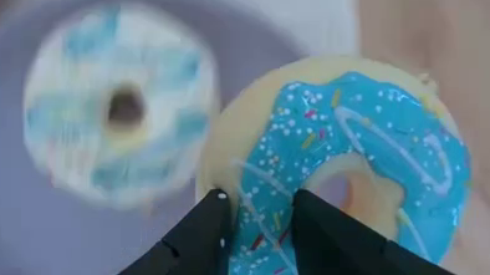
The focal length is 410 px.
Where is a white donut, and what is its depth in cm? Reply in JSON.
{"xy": [122, 90], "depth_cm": 16.5}
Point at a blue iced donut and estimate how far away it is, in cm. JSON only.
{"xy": [332, 108], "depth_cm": 10.0}
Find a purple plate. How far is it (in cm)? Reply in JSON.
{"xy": [5, 234], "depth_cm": 18.9}
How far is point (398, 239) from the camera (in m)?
0.11
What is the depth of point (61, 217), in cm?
19.2
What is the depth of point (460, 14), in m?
0.20
